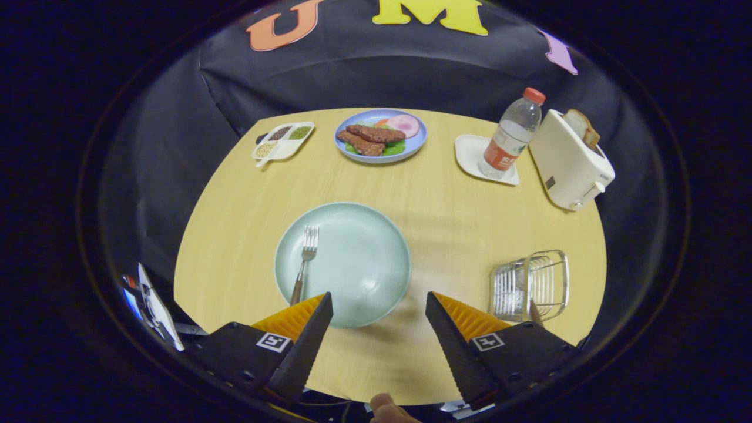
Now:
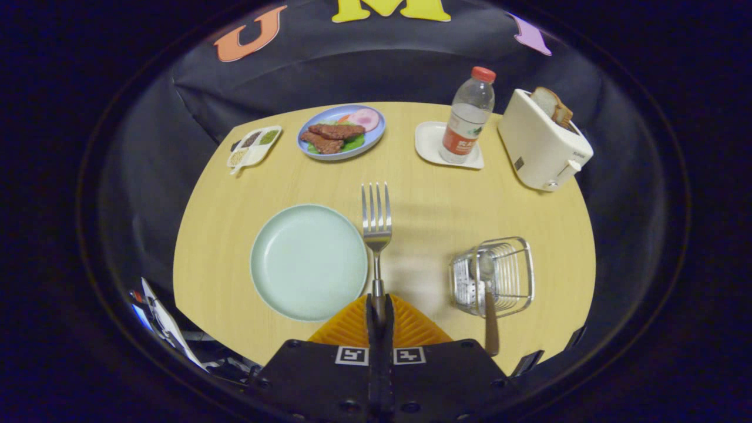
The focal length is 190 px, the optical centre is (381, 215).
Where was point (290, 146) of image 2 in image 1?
[325, 144]
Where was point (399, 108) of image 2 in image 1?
[435, 118]
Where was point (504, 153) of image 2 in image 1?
[536, 171]
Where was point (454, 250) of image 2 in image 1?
[491, 262]
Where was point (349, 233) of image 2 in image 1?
[391, 235]
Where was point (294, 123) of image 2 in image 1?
[327, 121]
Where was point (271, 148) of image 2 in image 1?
[303, 145]
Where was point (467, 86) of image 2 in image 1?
[518, 105]
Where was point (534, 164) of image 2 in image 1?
[564, 184]
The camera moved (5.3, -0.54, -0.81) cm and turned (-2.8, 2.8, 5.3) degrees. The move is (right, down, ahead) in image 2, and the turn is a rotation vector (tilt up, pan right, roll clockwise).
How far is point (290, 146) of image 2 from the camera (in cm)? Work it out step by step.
Match in image 1: (325, 144)
Lens distortion: too large to triangulate
Depth by eye: about 41.2 cm
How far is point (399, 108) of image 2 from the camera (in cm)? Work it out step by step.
Match in image 1: (435, 118)
Lens distortion: too large to triangulate
Depth by eye: about 44.7 cm
